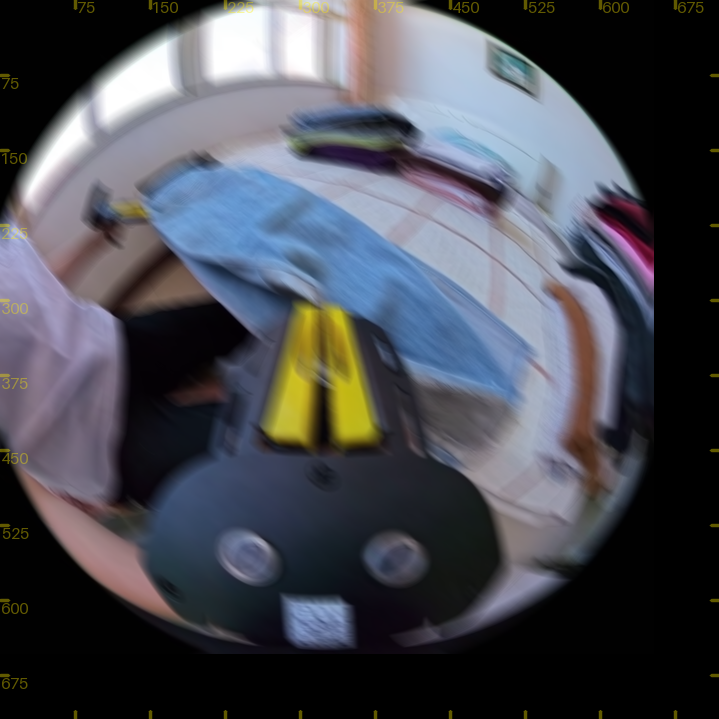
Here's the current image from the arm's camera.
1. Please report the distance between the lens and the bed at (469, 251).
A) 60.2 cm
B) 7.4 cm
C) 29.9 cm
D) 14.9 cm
C
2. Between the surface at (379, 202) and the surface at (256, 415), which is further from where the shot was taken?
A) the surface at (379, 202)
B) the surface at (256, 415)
A
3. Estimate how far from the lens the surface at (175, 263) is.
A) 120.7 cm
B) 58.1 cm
A
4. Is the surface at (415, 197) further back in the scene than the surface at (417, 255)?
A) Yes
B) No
A
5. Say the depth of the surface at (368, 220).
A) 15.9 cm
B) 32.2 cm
B
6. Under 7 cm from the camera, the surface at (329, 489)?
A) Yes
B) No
A
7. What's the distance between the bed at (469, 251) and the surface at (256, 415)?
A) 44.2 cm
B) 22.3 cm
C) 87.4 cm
A
